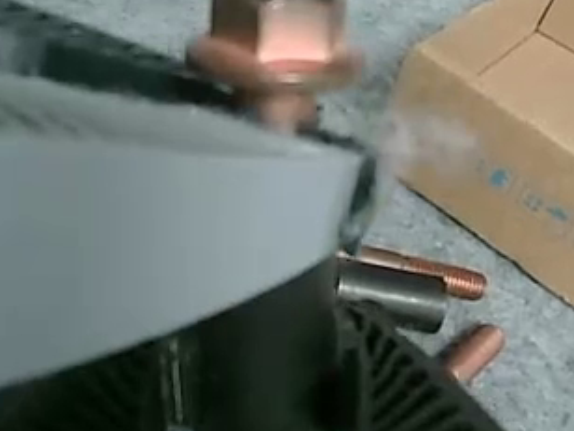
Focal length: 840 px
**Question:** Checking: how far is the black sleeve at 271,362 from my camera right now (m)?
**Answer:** 0.109 m

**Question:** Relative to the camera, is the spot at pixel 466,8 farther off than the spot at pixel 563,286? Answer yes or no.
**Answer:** yes

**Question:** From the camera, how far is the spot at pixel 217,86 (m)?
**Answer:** 0.099 m

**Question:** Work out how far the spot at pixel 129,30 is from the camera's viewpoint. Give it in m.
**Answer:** 0.327 m

